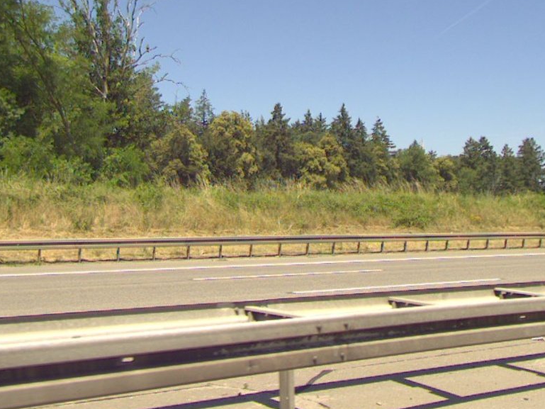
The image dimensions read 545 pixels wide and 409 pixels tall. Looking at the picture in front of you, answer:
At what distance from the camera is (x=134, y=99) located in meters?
54.8

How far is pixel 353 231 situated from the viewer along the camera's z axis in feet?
95.3

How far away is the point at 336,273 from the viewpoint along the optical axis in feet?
52.6

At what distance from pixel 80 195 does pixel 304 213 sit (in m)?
10.2

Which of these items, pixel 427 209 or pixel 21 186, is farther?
pixel 427 209

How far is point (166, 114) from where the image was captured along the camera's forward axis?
48.5 metres

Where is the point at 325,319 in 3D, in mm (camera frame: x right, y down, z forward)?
(315, 672, 4335)

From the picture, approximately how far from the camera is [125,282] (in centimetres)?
1389

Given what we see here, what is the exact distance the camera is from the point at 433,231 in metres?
31.9

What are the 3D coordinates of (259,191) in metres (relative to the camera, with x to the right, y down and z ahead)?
(-0.64, -0.61, 31.90)

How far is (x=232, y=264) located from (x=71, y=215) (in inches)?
338

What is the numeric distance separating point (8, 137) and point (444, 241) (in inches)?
902

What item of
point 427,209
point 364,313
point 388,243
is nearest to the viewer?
point 364,313

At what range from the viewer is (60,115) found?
4491cm

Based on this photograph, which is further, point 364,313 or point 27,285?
point 27,285

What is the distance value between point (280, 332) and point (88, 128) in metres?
37.9

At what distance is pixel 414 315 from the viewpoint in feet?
15.9

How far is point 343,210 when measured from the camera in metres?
33.3

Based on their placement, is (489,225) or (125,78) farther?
(125,78)

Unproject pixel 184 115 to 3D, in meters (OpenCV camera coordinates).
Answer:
(-6.40, -6.19, 49.68)

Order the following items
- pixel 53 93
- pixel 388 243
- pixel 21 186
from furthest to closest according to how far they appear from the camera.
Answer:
pixel 53 93, pixel 388 243, pixel 21 186

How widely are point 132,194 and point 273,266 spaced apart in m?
10.9

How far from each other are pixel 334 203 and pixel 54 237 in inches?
610
